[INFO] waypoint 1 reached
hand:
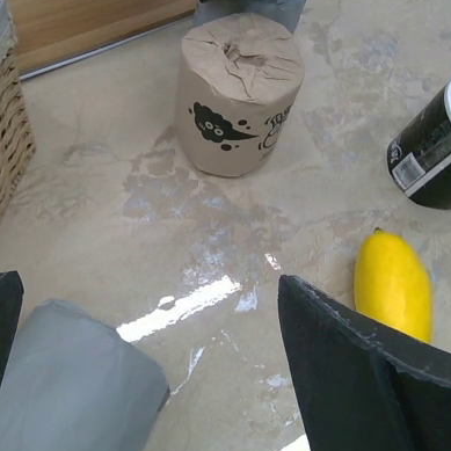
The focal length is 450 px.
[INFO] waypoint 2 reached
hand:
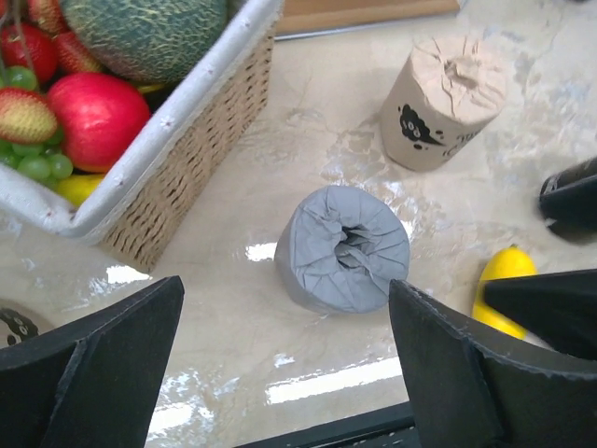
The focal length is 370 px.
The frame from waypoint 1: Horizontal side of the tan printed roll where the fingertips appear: left
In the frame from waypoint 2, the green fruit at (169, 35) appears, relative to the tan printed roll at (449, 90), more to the left.
